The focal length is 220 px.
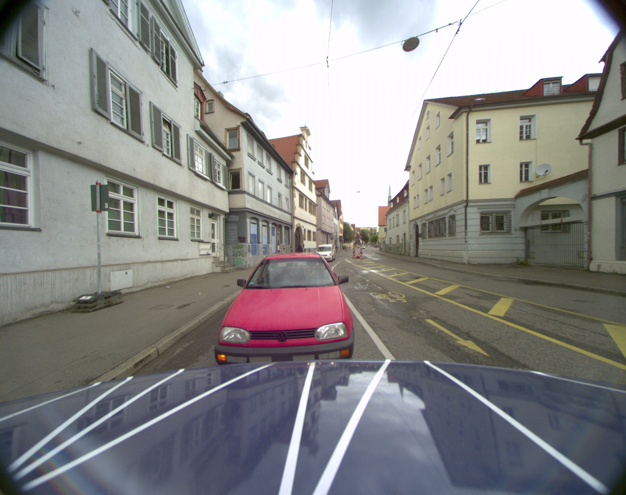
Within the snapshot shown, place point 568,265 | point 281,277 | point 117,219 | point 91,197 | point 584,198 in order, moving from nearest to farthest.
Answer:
point 281,277 → point 91,197 → point 117,219 → point 584,198 → point 568,265

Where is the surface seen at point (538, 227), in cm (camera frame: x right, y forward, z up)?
(1523, 1490, 152)

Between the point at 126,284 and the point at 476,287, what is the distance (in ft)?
39.0

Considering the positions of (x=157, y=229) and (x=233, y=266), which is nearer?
(x=157, y=229)

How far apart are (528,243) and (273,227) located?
60.6 feet

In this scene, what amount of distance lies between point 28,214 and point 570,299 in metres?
13.9

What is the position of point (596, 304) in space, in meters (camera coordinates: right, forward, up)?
(7.71, 6.01, -1.49)

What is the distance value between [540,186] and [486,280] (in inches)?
337

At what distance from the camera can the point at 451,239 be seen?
17.5m

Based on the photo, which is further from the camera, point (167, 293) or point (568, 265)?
point (568, 265)

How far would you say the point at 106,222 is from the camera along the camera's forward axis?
6.31 m

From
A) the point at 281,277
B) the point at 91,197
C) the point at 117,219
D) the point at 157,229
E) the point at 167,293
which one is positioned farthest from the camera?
the point at 157,229

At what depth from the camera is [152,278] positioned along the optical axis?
766cm

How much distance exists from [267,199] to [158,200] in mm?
9963

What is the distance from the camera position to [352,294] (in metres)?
7.57

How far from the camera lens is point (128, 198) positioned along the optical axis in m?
7.10

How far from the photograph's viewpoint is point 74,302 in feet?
17.0

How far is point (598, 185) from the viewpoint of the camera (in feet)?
33.7

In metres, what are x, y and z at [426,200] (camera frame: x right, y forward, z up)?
(11.38, 22.24, 4.94)

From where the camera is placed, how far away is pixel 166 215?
8688mm

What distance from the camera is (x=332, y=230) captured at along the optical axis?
46.3 meters

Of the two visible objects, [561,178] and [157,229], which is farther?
[561,178]

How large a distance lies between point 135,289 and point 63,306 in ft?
6.38
